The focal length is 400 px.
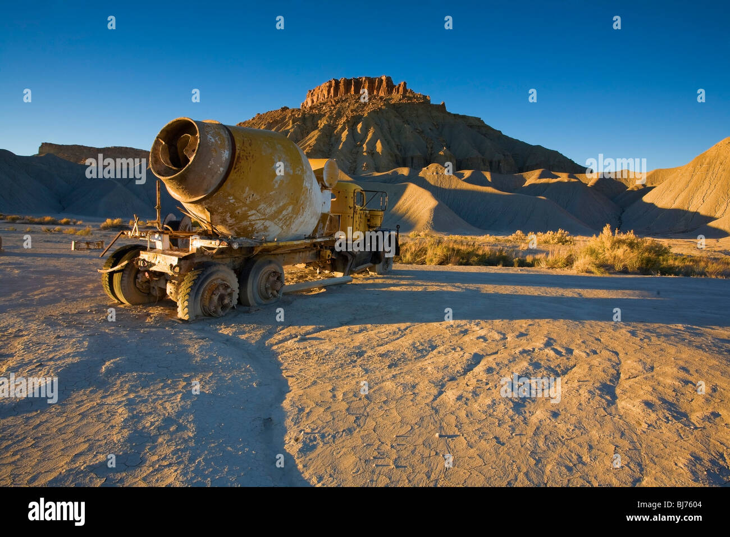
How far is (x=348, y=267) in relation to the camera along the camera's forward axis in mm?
11203

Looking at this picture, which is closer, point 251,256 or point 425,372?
point 425,372

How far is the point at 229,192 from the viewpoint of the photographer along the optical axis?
6824mm

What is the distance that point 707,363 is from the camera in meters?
5.05

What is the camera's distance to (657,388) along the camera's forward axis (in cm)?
435

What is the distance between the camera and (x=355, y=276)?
484 inches

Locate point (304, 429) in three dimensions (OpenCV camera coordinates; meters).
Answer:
(-0.54, 1.42, 3.51)

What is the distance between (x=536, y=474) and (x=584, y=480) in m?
0.33

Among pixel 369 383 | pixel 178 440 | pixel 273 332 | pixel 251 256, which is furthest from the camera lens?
pixel 251 256

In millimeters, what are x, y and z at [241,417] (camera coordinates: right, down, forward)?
(-1159, 1390, 3729)

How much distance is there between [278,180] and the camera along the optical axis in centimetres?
739

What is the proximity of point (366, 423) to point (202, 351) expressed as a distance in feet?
9.11

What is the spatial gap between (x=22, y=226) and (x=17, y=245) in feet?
50.9

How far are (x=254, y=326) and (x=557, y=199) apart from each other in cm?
7182

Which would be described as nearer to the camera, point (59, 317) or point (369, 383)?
point (369, 383)

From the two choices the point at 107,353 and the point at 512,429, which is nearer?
the point at 512,429

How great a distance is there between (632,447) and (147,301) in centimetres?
800

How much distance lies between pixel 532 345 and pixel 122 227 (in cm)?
3326

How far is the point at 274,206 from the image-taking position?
7.54 meters

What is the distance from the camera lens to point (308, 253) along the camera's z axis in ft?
32.0

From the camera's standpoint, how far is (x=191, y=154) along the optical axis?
263 inches

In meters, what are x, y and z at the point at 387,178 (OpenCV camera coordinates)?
(3.79, -14.92, 66.38)

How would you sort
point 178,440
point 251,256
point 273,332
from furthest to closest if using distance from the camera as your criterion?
point 251,256 > point 273,332 > point 178,440
